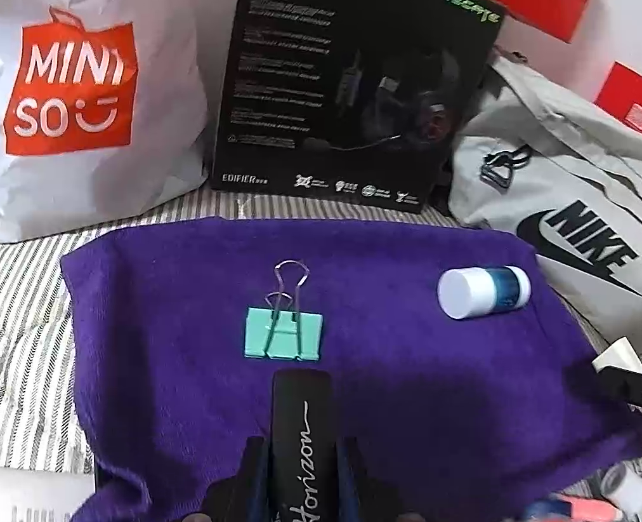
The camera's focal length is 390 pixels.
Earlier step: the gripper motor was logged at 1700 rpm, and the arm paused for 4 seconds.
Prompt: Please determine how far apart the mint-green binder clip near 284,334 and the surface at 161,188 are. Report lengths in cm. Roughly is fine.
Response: 17

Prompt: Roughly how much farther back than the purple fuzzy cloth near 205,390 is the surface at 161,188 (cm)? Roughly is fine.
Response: 11

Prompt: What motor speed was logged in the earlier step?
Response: 1700 rpm

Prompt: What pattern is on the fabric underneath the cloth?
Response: Stripes

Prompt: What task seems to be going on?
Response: The gripper seems to be reaching toward the binder clip, perhaps to pick it up.

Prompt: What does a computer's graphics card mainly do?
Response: Renders images for display

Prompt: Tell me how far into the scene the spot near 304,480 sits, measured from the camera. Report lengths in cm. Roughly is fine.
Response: 10

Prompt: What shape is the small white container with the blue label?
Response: A short cylinder

